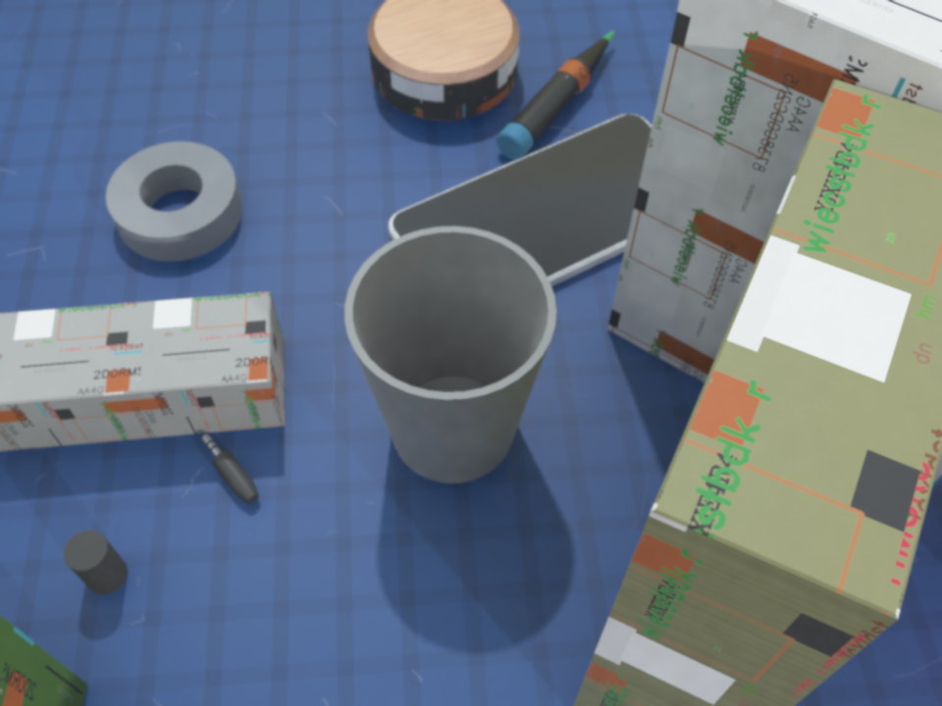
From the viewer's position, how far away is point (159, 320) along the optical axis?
434 millimetres

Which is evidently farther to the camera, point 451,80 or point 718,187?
point 451,80

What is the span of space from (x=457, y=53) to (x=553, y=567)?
284 mm

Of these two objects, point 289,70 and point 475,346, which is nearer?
point 475,346

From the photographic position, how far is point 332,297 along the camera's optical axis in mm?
491

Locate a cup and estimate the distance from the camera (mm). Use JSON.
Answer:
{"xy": [450, 341], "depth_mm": 442}

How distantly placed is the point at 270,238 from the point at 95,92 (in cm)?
15.6

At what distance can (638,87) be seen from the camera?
57.3 centimetres

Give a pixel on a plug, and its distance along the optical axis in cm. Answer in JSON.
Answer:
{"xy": [233, 473], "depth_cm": 42.8}

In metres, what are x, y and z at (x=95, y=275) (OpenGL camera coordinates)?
(-0.190, 0.039, -0.498)

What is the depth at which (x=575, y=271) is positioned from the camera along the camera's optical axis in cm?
49.5

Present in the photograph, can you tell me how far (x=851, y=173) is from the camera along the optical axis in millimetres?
274

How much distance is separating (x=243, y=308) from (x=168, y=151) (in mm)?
132

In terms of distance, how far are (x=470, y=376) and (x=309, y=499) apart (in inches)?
3.65

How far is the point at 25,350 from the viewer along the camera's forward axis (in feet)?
1.393

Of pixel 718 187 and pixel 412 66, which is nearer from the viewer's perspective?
pixel 718 187

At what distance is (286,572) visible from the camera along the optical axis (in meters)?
0.414

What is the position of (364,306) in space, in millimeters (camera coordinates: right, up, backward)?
(-42, 18, -387)

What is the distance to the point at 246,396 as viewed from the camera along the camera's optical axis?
0.426 m
